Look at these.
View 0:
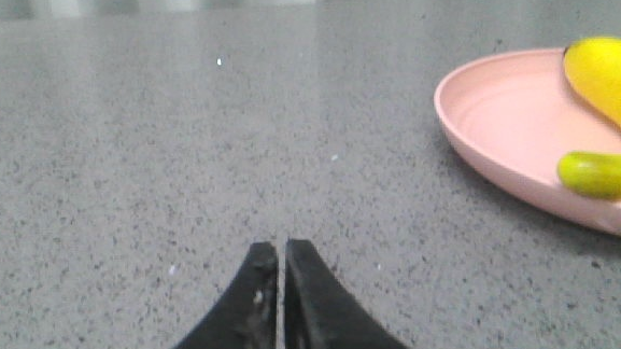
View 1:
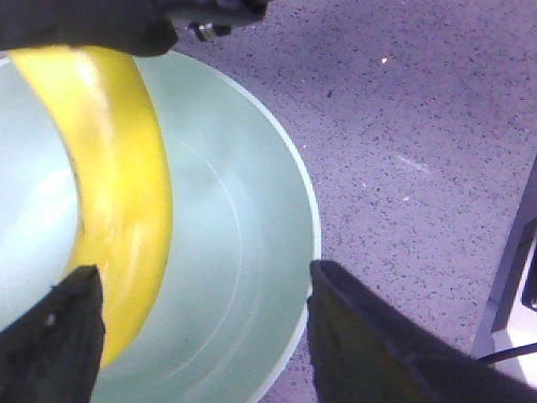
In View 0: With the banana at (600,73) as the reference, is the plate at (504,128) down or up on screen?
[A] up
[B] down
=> [B]
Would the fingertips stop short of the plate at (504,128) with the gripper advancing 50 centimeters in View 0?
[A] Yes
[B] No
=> [B]
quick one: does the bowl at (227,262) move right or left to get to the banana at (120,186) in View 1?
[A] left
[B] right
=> [A]
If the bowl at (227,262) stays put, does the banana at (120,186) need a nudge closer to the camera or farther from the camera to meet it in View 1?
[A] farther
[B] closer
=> [A]
